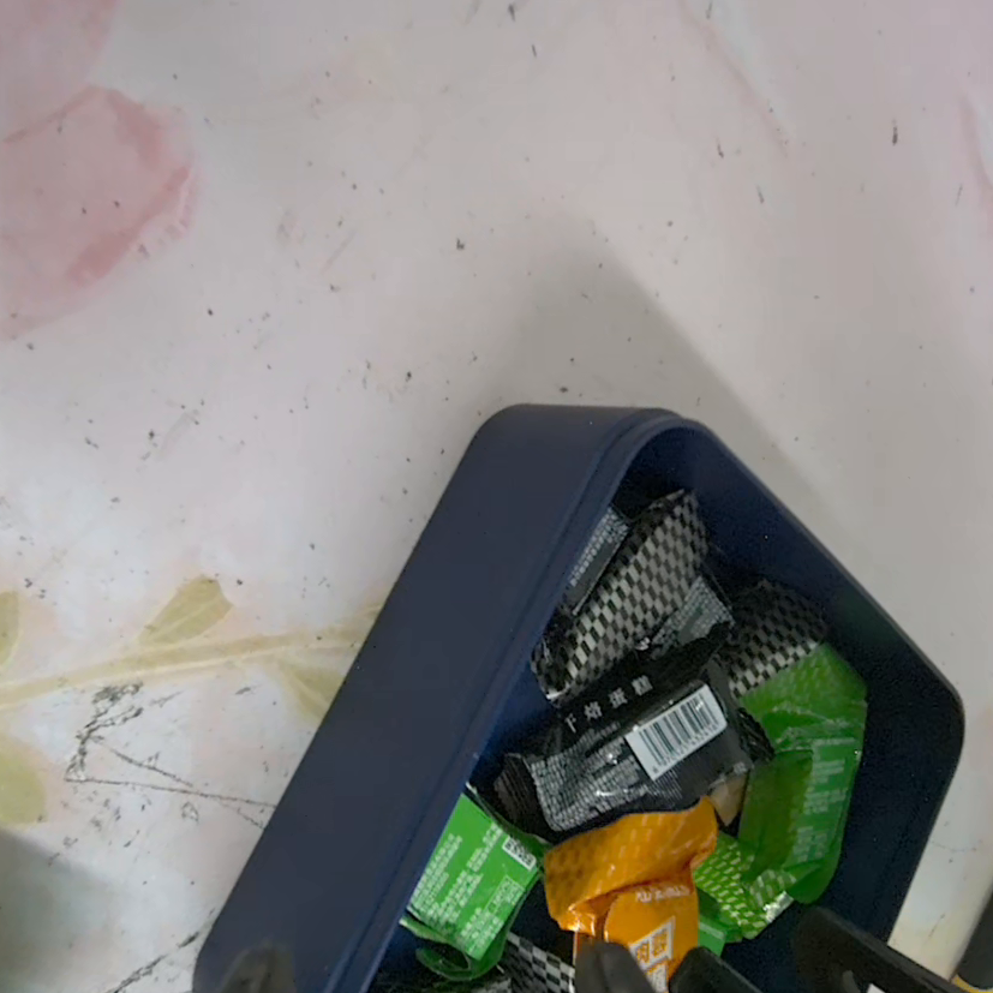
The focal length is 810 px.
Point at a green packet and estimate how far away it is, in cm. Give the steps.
Location: (478, 877)
Endpoints: (434, 971), (503, 826)
Apparent span = sqrt((503 - 434)^2 + (971 - 826)^2) = 161 px
True span ≈ 4.3 cm
Distance = focal length * true span / apparent span = 810 * 4.3 / 161 = 21.6 cm
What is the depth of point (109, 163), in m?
0.172
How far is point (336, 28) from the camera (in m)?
0.192
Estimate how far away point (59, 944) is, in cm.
18.8
